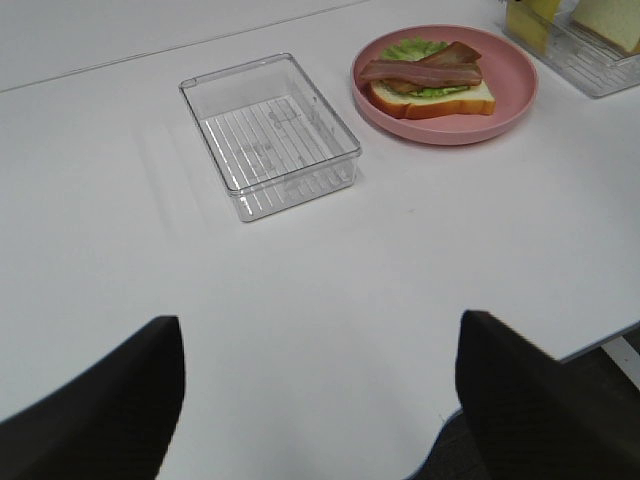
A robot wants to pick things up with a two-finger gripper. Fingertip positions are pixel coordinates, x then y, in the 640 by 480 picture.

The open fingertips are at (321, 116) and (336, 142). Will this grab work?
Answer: No

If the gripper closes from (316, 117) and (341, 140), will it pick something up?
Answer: No

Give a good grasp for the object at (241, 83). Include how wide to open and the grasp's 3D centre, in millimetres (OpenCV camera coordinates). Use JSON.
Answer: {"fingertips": [[300, 122], [338, 109]], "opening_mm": 47, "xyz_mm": [1, -112, 543]}

